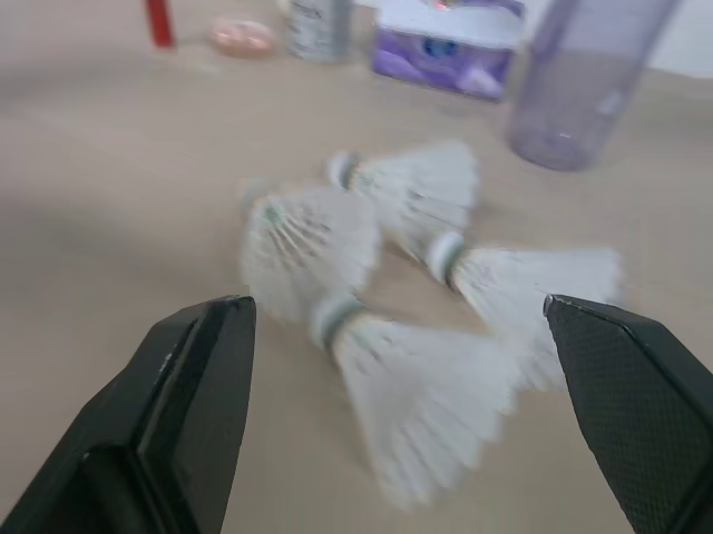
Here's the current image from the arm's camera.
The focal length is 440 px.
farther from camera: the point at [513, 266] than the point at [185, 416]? Yep
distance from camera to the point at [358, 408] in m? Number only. 0.157
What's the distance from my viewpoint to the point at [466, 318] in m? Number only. 0.211
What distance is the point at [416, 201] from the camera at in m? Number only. 0.232
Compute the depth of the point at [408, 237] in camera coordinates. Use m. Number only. 0.228
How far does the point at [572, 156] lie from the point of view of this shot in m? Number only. 0.321
